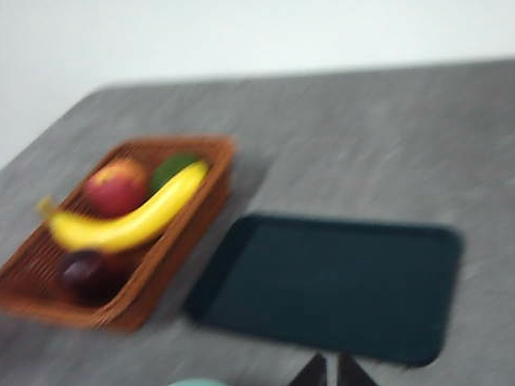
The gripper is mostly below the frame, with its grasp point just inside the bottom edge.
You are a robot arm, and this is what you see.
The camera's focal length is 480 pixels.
Compute the distance between the fingertips and the dark tray at column 332, row 280. Reply in plain English. Right now, the dark tray at column 332, row 280 is 35.8 cm from the gripper tips.
